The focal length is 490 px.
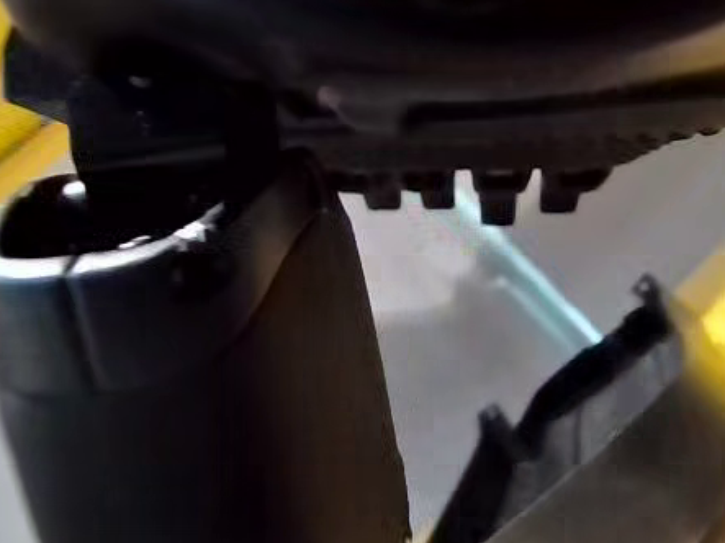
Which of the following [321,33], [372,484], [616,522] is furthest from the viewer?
[616,522]

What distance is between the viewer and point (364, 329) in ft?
0.256

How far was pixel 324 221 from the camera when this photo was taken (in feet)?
0.217

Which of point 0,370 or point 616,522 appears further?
point 616,522

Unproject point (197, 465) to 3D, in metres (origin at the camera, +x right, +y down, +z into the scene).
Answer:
(-0.017, 0.021, 0.057)

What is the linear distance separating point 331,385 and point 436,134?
0.037 meters

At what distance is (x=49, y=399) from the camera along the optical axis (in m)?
0.057

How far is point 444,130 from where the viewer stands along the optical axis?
66 millimetres

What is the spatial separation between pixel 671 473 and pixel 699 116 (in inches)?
3.83

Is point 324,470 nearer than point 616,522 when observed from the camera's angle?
Yes

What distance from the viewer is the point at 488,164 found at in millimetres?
74

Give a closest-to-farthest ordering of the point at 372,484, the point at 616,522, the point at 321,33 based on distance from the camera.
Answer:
the point at 321,33, the point at 372,484, the point at 616,522

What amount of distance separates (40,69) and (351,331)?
0.187ft

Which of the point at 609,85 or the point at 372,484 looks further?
the point at 372,484

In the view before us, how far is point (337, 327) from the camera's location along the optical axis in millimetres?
70

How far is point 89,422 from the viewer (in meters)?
0.057

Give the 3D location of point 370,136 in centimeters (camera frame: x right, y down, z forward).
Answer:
(0.1, -1.9, 6.9)

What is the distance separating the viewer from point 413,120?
6.4cm

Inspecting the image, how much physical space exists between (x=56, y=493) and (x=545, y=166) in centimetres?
7.5

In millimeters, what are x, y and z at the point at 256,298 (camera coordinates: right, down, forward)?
(-12, 3, 56)

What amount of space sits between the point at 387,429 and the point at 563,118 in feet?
0.188

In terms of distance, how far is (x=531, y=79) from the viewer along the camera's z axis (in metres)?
0.052
